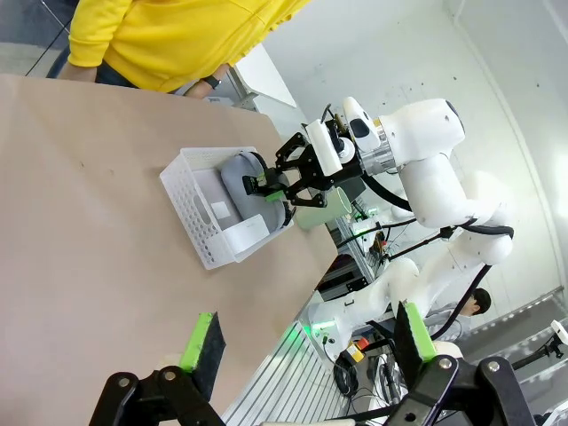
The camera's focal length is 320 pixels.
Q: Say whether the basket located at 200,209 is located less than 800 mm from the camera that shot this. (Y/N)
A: Y.
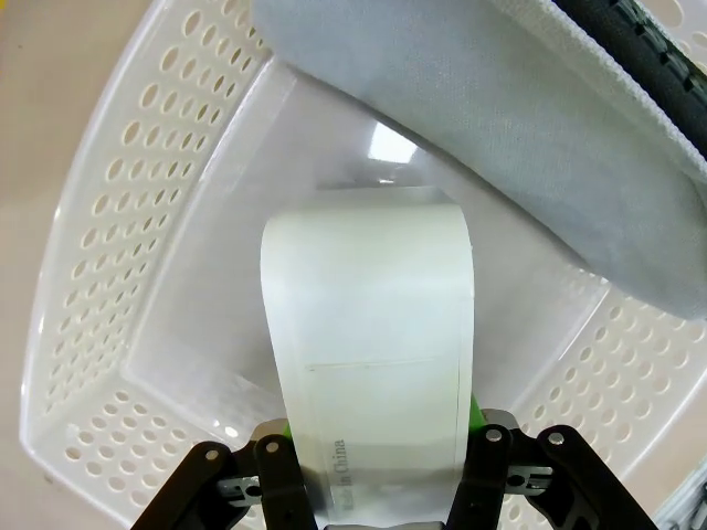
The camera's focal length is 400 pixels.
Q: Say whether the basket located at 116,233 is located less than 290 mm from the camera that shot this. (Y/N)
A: Y.
